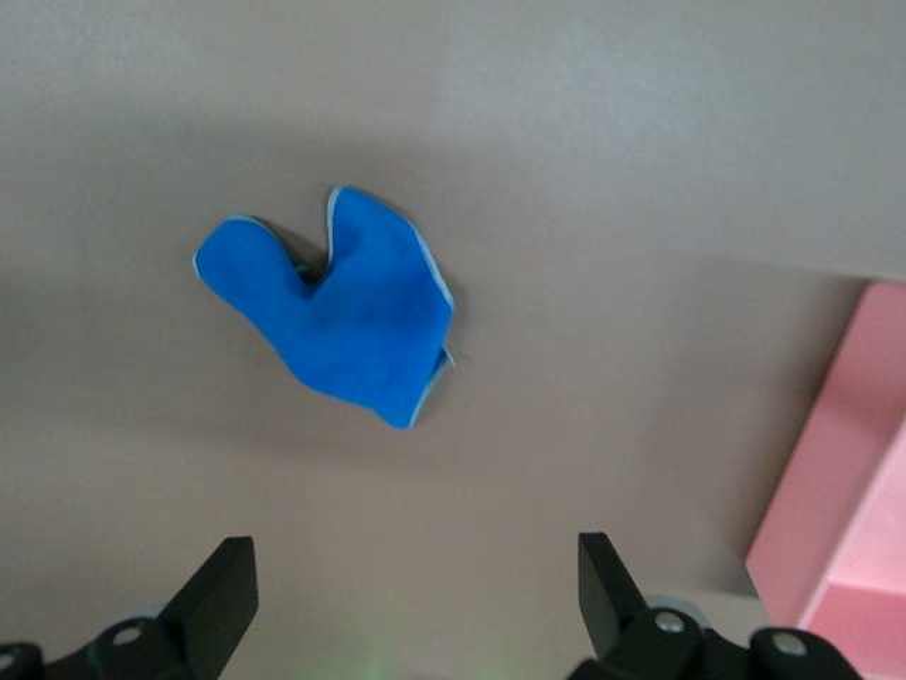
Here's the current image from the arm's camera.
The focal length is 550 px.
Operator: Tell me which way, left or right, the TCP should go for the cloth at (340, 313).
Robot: Left
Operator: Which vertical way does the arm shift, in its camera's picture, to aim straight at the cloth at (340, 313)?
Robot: Up
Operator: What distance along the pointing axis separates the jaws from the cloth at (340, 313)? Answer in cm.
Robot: 27.5 cm
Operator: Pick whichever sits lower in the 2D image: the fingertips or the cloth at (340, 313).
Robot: The fingertips
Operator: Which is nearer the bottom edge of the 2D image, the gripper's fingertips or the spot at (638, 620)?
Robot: The spot at (638, 620)
